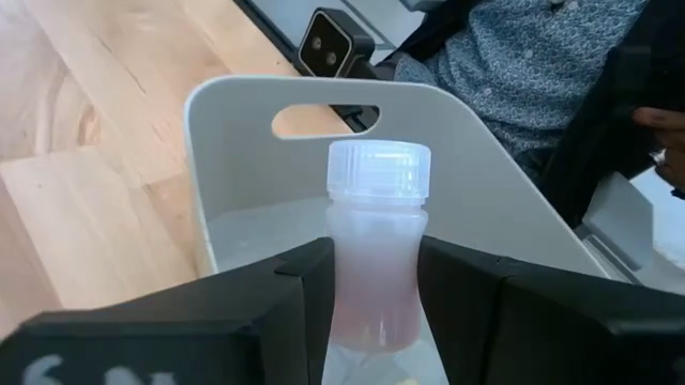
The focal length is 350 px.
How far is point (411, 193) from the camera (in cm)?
9.3
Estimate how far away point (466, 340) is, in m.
0.07
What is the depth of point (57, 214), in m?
0.15
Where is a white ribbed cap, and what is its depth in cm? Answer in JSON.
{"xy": [379, 169], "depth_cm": 9.2}
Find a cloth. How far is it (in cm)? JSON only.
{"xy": [519, 64], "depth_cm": 54.8}
